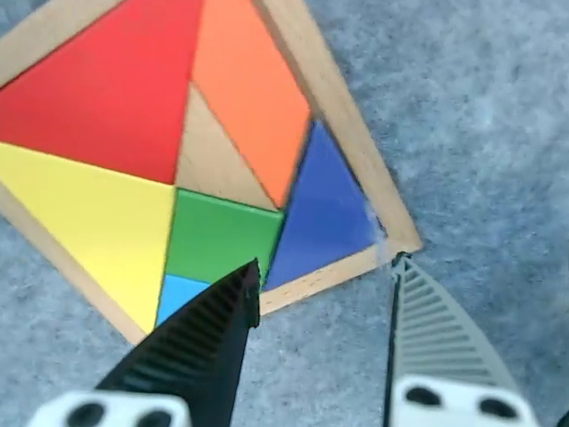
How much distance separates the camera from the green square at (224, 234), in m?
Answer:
Close to 0.141 m.
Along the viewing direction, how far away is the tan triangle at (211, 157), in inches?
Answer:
Roughly 5.1 in.
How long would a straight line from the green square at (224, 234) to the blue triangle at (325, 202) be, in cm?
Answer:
~3.6 cm
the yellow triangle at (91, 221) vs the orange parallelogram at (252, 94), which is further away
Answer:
The yellow triangle is farther.
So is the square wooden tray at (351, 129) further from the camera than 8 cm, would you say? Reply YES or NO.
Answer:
YES
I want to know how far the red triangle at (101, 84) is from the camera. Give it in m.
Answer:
Close to 0.120 m.
